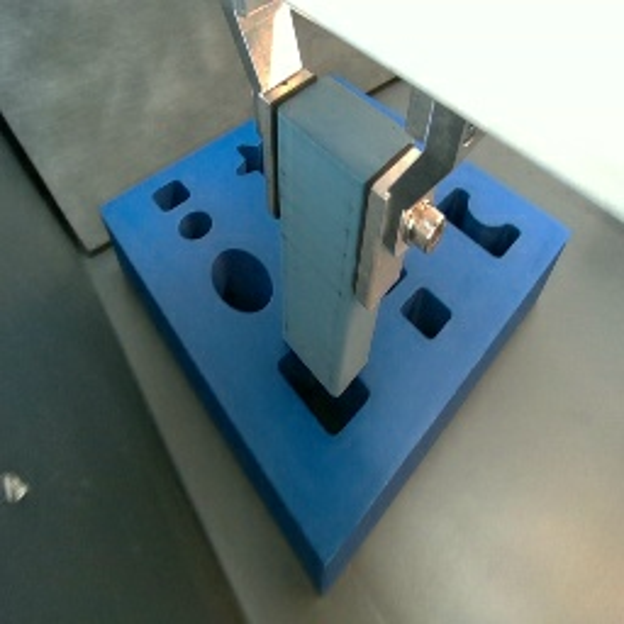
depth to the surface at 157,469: 201mm
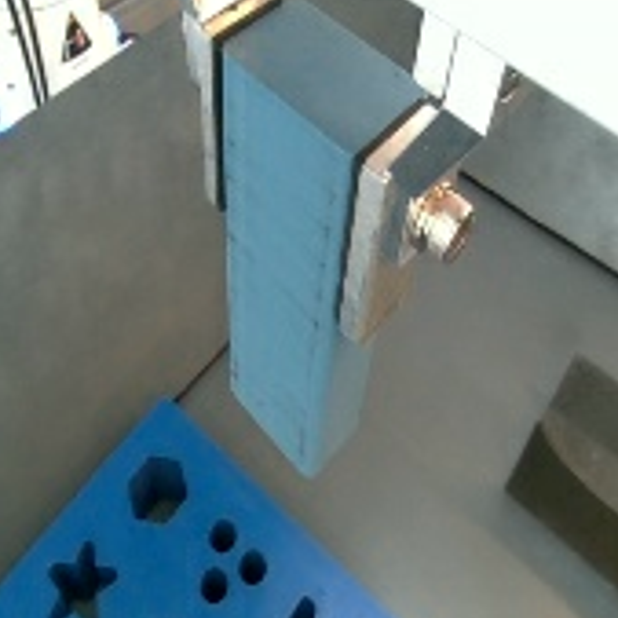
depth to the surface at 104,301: 447mm
